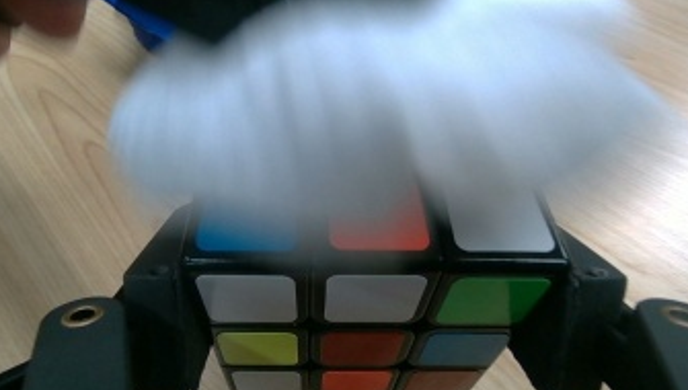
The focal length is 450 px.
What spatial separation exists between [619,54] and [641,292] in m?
0.181

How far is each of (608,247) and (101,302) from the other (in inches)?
7.62

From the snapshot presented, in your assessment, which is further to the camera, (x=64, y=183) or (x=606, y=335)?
(x=64, y=183)

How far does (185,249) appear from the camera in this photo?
0.224 feet

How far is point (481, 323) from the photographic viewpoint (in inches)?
3.16

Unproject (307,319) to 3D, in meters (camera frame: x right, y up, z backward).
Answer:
(-0.007, -0.022, -0.077)

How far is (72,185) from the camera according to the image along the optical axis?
0.592 feet

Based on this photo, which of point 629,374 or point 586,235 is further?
point 586,235

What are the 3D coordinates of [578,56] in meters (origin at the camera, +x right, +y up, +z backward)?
(0.034, 0.020, -0.067)

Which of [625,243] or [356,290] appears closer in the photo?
[356,290]

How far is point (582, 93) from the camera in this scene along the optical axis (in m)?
0.066

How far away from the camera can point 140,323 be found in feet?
0.219

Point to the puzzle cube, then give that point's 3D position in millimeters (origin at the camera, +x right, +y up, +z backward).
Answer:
(364,315), at (3, -21, -76)

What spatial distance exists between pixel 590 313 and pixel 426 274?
0.086 ft

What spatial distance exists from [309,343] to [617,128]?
0.201 feet

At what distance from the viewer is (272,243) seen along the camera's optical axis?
0.070 meters

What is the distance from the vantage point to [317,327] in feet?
0.258

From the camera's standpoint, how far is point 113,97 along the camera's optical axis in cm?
21.8
